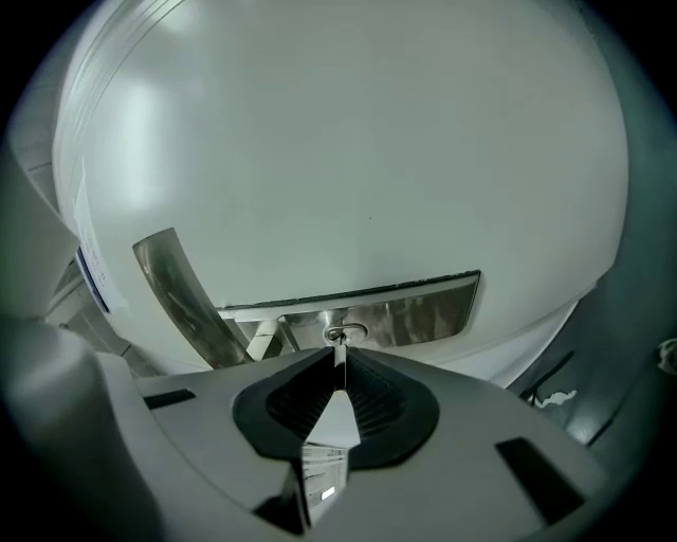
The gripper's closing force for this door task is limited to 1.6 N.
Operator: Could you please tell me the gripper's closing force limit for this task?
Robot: 1.6 N
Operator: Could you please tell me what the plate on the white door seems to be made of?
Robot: Shiny metal, likely steel
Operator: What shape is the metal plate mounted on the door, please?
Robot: A long, roughly rectangular strip
Operator: What's the distance to the spot at x=336, y=335 from the camera position, in inches? A rough figure will do.
Robot: Around 6 inches.
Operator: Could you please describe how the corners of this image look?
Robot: Dark, with heavy vignetting
Operator: Depth of the spot at x=340, y=358 from the viewer, in inches? A rough figure will do.
Robot: Around 4 inches.
